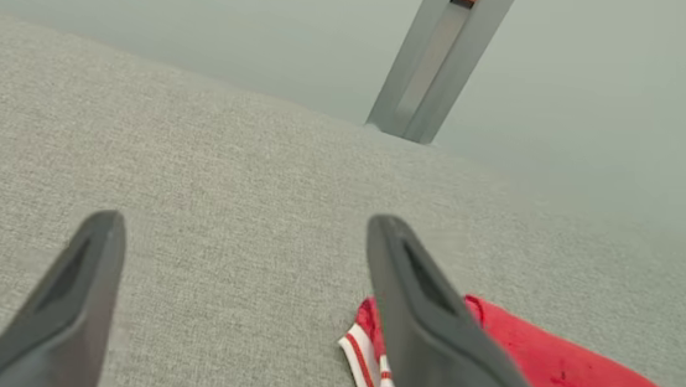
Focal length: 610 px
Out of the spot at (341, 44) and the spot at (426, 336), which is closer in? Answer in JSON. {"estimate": "spot at (426, 336)"}
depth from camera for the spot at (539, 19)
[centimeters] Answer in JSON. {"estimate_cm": 77.5}
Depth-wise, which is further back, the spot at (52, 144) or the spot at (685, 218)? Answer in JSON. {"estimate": "spot at (685, 218)"}
